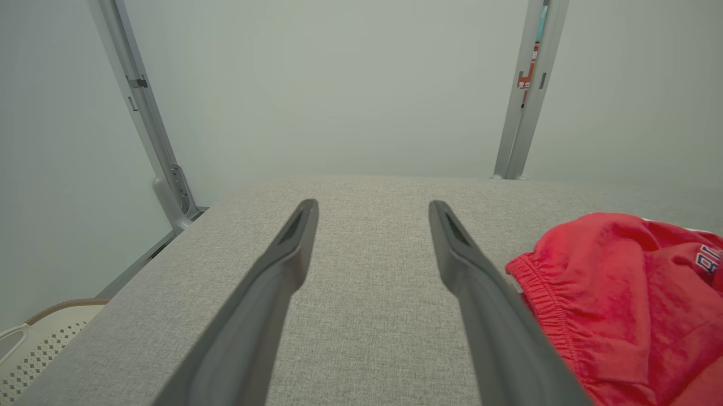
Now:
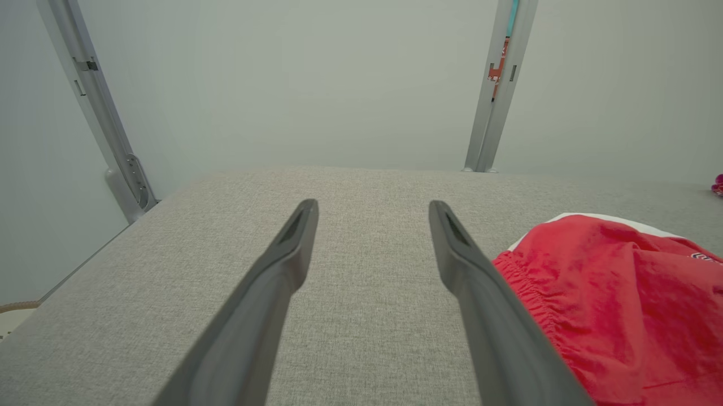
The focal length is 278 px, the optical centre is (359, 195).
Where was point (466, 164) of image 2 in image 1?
[496, 172]
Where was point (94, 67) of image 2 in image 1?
[144, 85]
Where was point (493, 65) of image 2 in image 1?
[523, 73]
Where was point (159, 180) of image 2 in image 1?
[199, 188]
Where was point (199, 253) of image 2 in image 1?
[253, 254]
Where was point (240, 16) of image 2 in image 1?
[277, 35]
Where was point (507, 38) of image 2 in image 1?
[537, 44]
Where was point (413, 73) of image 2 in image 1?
[441, 83]
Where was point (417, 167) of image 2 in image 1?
[446, 174]
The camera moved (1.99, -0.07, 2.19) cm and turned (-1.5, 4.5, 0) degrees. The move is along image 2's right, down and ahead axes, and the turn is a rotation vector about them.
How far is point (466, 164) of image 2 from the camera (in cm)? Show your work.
Same point in image 1: (496, 172)
Lens distortion: small
With the camera's turn undone = (496, 172) rotated by (1.5, -4.5, 0) degrees = (470, 166)
Disparity in x = 470 - 466 = 4 px, too small to triangulate
Depth ≈ 74.8 cm
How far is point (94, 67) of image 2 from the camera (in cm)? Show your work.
Same point in image 1: (144, 85)
Lens distortion: too large to triangulate
Depth ≈ 66.1 cm
